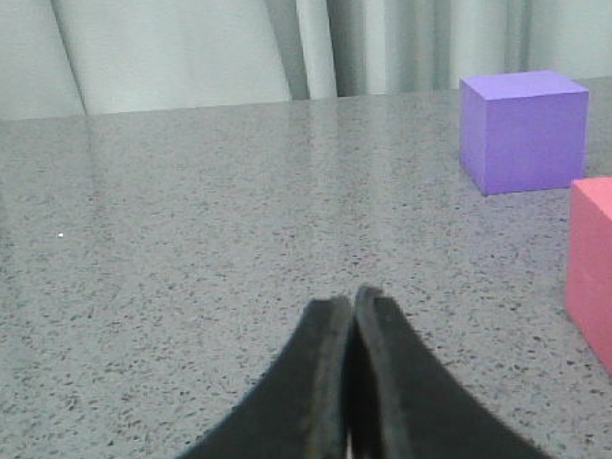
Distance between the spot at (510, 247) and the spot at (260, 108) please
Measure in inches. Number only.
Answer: 13.8
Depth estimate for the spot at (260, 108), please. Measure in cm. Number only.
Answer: 62.8
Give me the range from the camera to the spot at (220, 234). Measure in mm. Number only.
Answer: 382
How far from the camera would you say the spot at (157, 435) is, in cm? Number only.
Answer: 23.9
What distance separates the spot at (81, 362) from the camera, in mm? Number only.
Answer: 283
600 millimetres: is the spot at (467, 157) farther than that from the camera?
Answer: no
